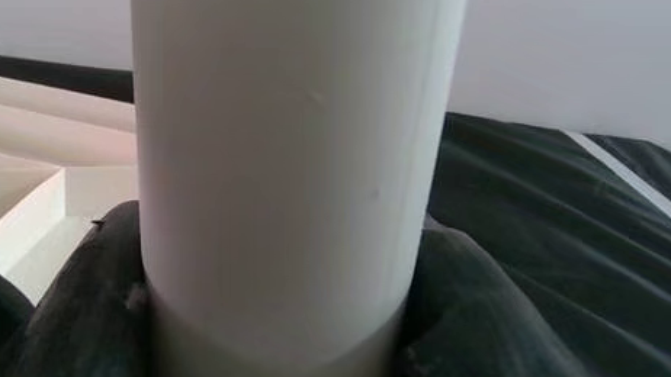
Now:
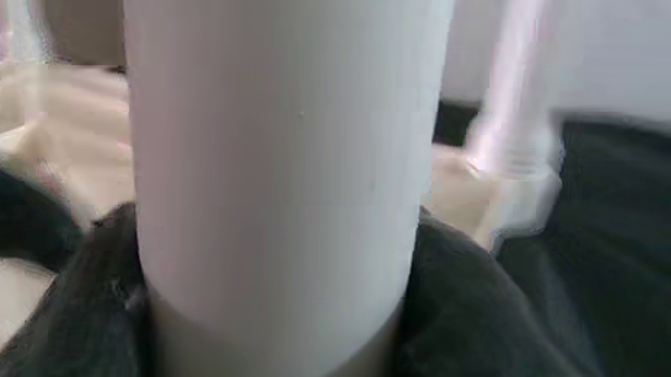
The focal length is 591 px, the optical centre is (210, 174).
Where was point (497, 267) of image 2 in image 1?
on the gripper
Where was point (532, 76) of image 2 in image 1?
hidden
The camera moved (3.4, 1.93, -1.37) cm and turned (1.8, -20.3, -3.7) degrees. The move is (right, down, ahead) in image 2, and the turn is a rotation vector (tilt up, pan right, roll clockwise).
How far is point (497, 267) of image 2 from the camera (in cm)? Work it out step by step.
Same point in image 1: it moves with the camera, so can't triangulate
Estimated depth ≈ 7.0 cm
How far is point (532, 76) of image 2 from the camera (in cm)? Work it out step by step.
Same point in image 1: hidden, so can't triangulate
Estimated depth ≈ 38.3 cm
